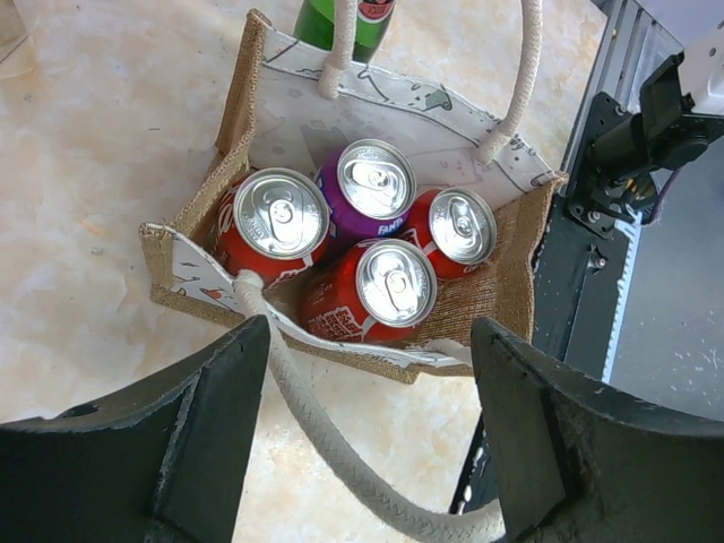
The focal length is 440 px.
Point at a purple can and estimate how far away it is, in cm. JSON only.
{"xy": [368, 186], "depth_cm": 27.1}
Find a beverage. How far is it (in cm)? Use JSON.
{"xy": [273, 226], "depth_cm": 24.1}
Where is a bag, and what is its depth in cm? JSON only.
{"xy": [277, 123], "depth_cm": 29.8}
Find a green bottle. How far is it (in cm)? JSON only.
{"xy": [315, 22], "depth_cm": 33.8}
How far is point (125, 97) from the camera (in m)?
0.339
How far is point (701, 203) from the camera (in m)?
0.604
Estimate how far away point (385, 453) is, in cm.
35.8
